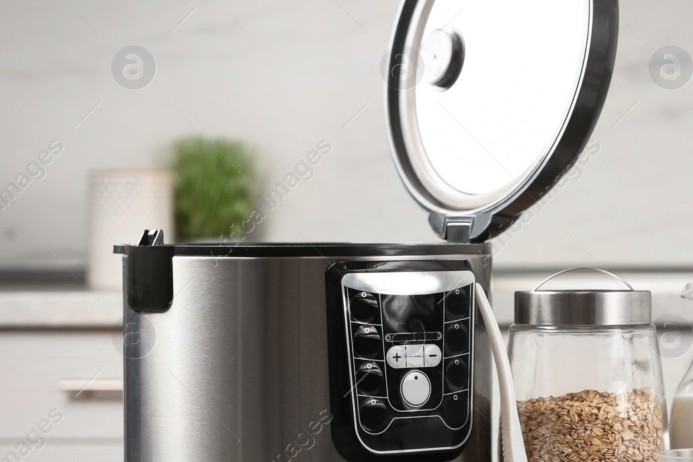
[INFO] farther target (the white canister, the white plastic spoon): white canister
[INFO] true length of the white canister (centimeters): 19
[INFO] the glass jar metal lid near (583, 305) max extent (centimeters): 9
